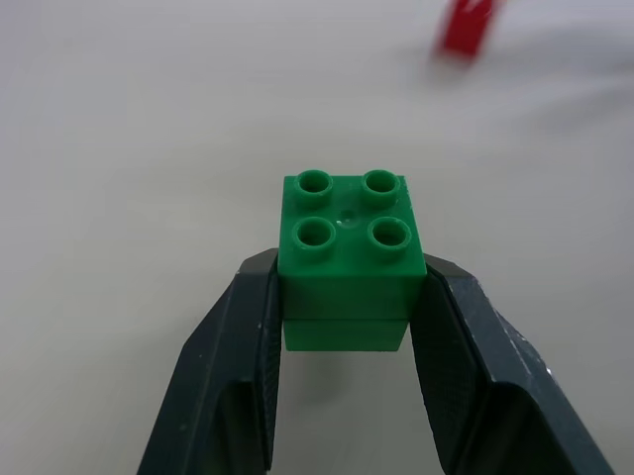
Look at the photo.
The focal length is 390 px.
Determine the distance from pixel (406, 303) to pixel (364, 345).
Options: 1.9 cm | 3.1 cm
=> 1.9 cm
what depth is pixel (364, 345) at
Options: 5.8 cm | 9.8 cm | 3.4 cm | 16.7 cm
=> 9.8 cm
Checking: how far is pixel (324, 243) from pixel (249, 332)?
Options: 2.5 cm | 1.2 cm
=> 2.5 cm
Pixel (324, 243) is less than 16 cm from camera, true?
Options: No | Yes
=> Yes
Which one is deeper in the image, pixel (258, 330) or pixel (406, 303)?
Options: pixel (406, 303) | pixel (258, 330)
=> pixel (406, 303)
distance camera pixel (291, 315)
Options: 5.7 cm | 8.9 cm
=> 8.9 cm
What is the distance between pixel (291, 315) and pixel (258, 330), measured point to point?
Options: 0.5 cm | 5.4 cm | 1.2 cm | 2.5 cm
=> 2.5 cm
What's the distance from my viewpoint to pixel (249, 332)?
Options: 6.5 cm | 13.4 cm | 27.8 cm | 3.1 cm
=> 6.5 cm
